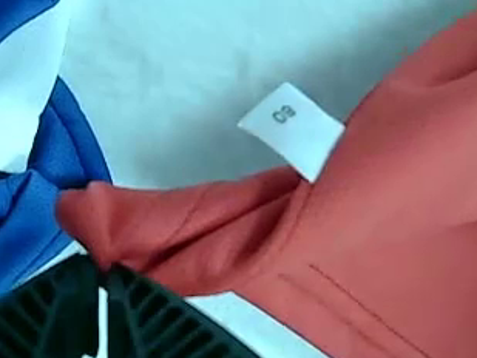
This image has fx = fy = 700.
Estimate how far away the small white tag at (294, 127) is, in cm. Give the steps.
Physical size ≈ 1.5 cm
Edges: (276, 152), (314, 103)
Size in the image = √((314 − 276)² + (152 − 103)²) = 62 px
Depth = focal length × physical size ÷ size in the image = 700 × 1.5 ÷ 62 = 16.9 cm
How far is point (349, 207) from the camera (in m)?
0.164
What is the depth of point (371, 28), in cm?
19.8
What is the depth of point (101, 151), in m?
0.198
